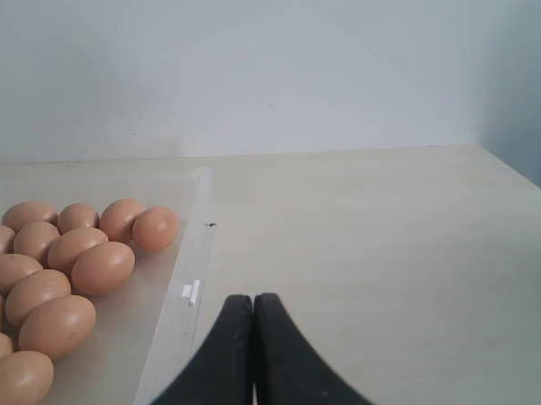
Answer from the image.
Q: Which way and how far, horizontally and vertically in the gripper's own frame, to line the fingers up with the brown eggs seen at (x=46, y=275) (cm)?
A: 16.5 cm left; 11.6 cm down
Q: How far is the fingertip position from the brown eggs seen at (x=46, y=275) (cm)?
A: around 30.9 cm
